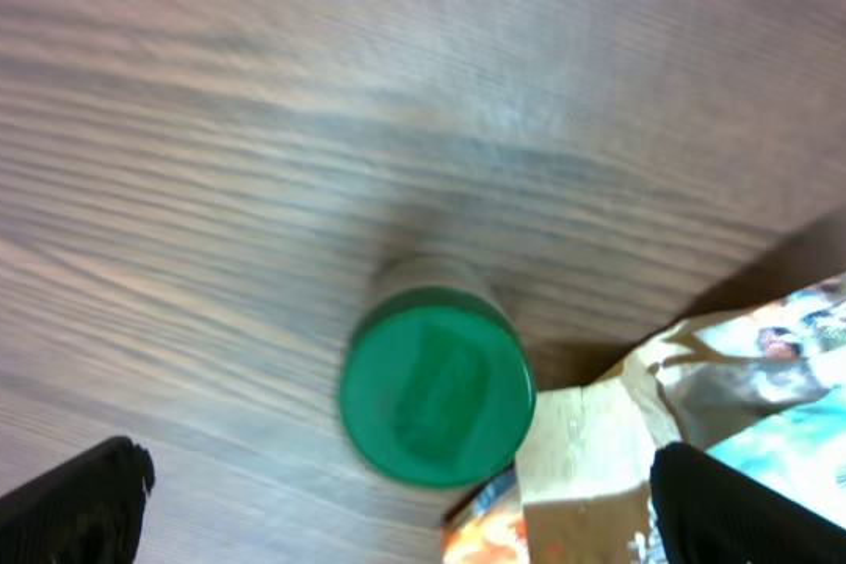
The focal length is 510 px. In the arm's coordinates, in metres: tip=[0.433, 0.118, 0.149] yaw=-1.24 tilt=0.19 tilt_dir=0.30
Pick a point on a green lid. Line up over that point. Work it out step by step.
Green lid: pixel (434, 394)
Where the gripper would land: (410, 341)
Error right in the image: about 0.008 m
Error up in the image: about -0.017 m
Image right, in the arm's axes = (cos(yaw), sin(yaw)) = (cos(-1.24), sin(-1.24)) = (0.325, -0.946)
Image up, in the arm's axes = (-sin(yaw), cos(yaw)) = (0.946, 0.325)
Move = error right * image right + error up * image up = 0.008 * (0.325, -0.946) + (-0.017) * (0.946, 0.325) = (-0.013, -0.013) m
Goal = tip + move = (0.433, 0.118) + (-0.013, -0.013) = (0.420, 0.105) m
Length of the move = sqrt((-0.013)^2 + (-0.013)^2) = 0.018 m
Lined up before moving (within 0.02 m)? 0.018 < 0.02, so yes
